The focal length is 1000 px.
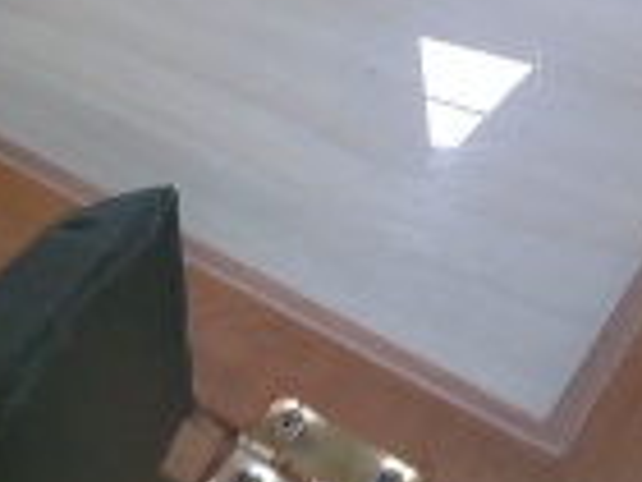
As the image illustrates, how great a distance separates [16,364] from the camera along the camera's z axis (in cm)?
7.1

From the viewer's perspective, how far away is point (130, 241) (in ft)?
0.291

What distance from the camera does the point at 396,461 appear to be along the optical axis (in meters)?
0.128

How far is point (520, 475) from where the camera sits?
124 mm

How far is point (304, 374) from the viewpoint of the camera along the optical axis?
0.459ft

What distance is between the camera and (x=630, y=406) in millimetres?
126

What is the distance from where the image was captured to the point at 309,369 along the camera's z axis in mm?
140

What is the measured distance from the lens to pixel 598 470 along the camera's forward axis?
0.122 m
